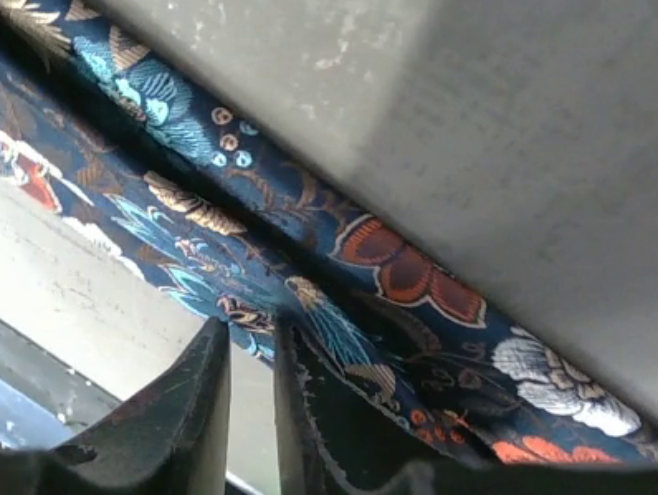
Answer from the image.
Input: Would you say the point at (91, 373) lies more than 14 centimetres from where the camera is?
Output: yes
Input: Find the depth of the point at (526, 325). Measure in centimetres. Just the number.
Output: 11.2
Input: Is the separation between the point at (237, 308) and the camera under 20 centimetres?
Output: yes
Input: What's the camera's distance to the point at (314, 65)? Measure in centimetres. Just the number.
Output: 8.9
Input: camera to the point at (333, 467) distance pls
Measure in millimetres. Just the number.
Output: 69
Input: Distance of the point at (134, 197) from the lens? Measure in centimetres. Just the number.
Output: 12.4
